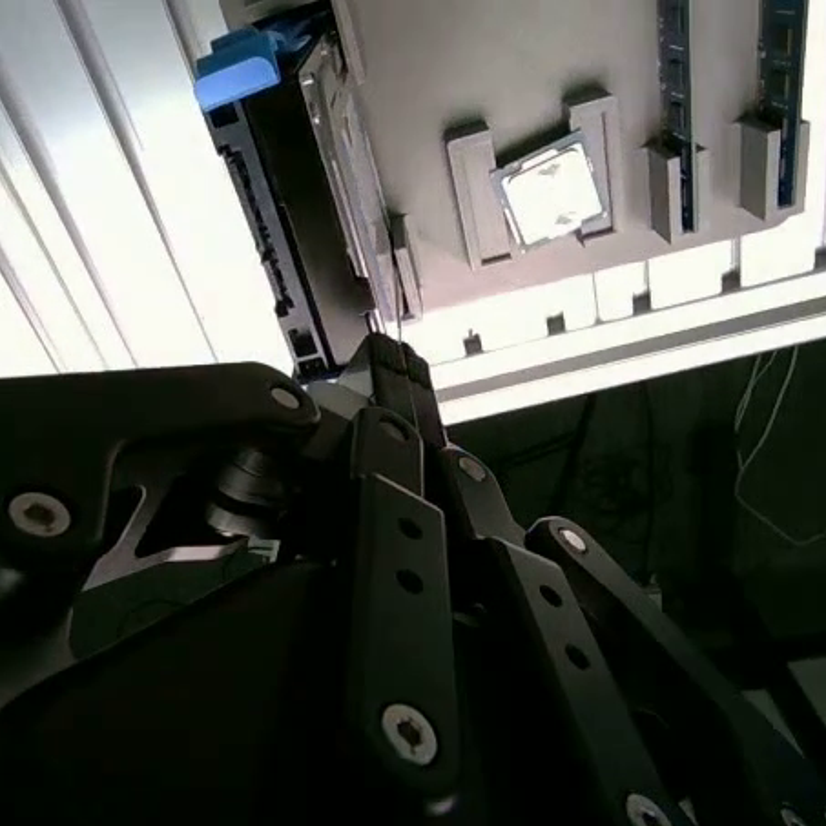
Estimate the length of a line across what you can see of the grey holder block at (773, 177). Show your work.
Real span ≈ 3.7 cm
Opposite edges: (773, 124), (773, 221)
Apparent span = 221 - 124 = 97 px
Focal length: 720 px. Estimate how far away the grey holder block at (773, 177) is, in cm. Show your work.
Depth = focal length × real span / apparent span = 720 × 3.7 / 97 = 27.5 cm
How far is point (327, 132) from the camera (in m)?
0.162
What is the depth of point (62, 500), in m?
0.075
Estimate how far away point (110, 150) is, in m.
0.304
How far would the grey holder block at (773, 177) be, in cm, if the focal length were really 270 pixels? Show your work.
Depth = focal length × real span / apparent span = 270 × 3.7 / 97 = 10.3 cm
